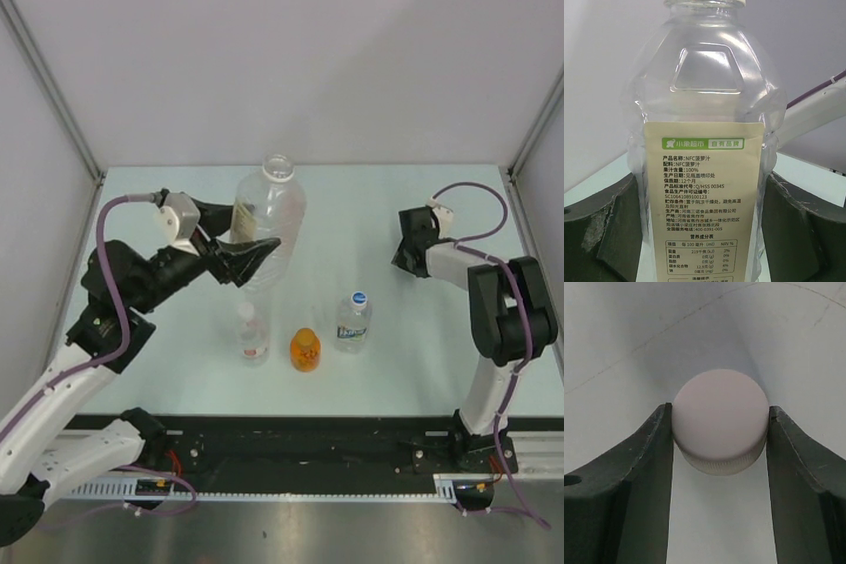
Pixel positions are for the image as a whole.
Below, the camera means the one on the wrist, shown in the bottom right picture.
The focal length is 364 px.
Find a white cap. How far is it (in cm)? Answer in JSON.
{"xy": [721, 414], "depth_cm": 14.0}
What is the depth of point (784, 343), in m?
0.152
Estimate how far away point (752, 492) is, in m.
0.164
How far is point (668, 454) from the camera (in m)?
0.113
